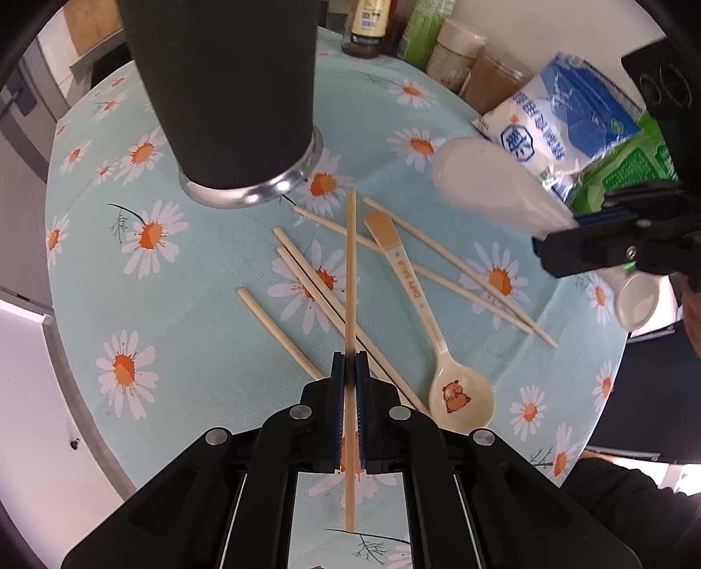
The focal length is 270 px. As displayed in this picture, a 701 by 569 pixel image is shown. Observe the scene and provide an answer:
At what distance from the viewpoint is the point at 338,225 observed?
0.17 m

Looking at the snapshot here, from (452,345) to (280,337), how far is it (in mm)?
106

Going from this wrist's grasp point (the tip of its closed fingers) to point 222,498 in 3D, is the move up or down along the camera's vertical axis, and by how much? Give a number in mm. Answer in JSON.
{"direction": "down", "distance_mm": 17}

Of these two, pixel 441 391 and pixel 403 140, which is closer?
pixel 441 391

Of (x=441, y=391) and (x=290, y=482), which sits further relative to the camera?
(x=441, y=391)

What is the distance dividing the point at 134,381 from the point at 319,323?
0.13 m

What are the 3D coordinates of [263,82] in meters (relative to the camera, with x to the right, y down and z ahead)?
(-0.043, -0.102, 0.097)

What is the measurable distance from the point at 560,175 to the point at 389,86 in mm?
204

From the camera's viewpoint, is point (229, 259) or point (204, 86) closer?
point (204, 86)

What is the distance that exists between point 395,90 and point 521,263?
8.59 inches

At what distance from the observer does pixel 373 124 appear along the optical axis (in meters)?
0.21

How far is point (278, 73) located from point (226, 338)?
0.15 metres

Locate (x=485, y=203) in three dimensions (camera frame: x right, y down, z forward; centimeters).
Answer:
(4.9, -3.3, 8.8)

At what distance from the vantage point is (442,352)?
0.489 ft

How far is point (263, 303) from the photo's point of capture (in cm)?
15.5

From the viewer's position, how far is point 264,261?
0.16 meters

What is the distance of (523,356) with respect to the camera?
16.8cm

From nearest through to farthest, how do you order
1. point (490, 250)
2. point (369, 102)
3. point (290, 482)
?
point (290, 482), point (490, 250), point (369, 102)

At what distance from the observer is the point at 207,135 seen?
0.11 metres

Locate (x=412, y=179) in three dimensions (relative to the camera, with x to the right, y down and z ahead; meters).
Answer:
(0.047, -0.089, 0.194)

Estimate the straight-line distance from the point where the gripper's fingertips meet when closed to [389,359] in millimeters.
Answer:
34

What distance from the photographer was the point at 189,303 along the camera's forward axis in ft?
0.48

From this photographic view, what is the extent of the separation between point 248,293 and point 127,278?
10.0 cm

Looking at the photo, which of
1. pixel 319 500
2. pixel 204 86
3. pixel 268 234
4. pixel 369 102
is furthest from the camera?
pixel 369 102

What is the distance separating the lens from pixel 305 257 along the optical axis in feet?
0.54

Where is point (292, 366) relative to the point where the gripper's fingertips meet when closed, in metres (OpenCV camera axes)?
(-0.034, 0.007, 0.017)

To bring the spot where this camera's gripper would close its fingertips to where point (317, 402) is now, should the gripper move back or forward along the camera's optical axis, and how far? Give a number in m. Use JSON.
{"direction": "back", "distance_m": 0.045}
